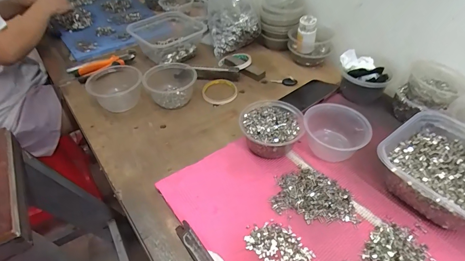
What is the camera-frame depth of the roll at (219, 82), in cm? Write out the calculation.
Edge pixels: (201, 92), (237, 92)
Physical span across the view ≈ 8.6 cm
Span in the image = 237 − 201 = 36 px
Focal length ≈ 290 px
Distance = focal length × physical span ÷ span in the image = 290 × 8.6 ÷ 36 = 69.3 cm
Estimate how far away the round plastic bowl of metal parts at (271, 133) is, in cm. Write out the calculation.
Edge pixels: (240, 128), (304, 128)
Physical span across the view ≈ 12.1 cm
Span in the image = 304 − 240 = 64 px
Distance = focal length × physical span ÷ span in the image = 290 × 12.1 ÷ 64 = 54.8 cm
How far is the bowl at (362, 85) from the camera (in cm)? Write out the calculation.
Edge pixels: (354, 49), (354, 102)
Physical span across the view ≈ 11.7 cm
Span in the image = 102 − 49 = 53 px
Distance = focal length × physical span ÷ span in the image = 290 × 11.7 ÷ 53 = 64.0 cm
